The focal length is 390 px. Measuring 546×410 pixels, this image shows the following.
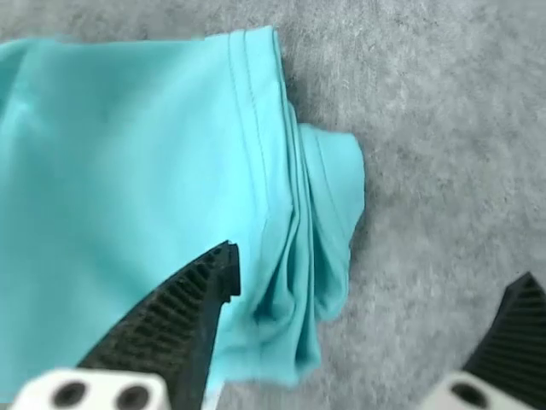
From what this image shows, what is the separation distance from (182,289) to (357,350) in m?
0.117

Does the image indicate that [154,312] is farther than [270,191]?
No

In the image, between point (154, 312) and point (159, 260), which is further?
point (159, 260)

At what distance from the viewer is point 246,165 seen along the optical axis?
16.3cm

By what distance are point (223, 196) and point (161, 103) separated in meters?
0.049

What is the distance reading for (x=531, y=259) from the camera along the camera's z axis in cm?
18.6

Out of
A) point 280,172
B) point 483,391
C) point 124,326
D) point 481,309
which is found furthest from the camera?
point 481,309

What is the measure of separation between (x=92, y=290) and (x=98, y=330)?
0.017 m

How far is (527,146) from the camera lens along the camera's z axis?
0.593ft

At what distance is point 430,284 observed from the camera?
18.8cm

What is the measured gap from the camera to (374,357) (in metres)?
0.191

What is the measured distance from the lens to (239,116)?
163 mm

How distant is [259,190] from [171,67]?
0.067 metres

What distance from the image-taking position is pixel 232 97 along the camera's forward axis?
164 mm

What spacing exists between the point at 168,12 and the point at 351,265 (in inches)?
5.70

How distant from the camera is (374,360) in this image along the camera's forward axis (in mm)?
191

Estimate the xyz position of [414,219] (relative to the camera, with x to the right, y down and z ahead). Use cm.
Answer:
(6.9, 0.9, 18.4)

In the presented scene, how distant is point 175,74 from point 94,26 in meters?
0.047

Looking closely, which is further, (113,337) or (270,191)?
(270,191)

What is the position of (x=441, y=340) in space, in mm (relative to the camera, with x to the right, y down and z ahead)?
(85, 68, 190)

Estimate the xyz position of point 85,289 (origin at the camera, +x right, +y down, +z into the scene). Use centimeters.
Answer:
(-8.2, 4.0, 17.5)

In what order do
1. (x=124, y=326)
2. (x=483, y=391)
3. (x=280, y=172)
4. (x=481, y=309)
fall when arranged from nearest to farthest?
(x=483, y=391)
(x=124, y=326)
(x=280, y=172)
(x=481, y=309)

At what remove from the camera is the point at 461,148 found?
0.180 meters
